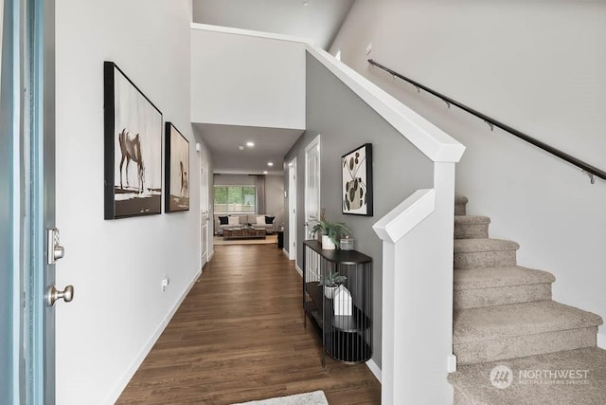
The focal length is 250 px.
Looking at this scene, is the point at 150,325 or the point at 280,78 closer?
the point at 150,325

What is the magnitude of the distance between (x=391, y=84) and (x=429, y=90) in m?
1.15

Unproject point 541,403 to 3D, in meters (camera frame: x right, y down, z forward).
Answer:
(1.08, 0.91, 1.13)

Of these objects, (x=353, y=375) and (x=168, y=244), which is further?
(x=168, y=244)

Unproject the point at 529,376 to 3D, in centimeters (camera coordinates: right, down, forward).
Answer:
(118, 90, 129)

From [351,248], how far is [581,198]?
5.09ft

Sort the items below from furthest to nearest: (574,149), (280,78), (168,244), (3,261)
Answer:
(280,78) → (168,244) → (574,149) → (3,261)

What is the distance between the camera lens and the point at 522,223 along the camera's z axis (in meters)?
1.98

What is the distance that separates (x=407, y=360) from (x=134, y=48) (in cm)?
262

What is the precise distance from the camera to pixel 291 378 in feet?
5.63

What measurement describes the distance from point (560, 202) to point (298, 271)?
3.50 m

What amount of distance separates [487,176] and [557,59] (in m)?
0.94

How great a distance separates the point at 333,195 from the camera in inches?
107

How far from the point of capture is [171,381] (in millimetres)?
1687

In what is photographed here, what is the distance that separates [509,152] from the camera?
81.7 inches

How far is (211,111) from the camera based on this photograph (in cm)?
353

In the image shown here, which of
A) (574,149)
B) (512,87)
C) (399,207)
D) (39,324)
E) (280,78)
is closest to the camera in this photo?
(39,324)

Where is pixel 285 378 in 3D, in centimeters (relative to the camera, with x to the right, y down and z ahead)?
(-12, 122, 171)

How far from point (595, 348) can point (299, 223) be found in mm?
3529

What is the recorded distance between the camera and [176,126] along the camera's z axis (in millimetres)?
2799

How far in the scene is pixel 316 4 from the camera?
15.6 feet

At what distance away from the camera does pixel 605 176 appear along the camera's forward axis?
1.43m

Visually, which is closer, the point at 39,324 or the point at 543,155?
the point at 39,324
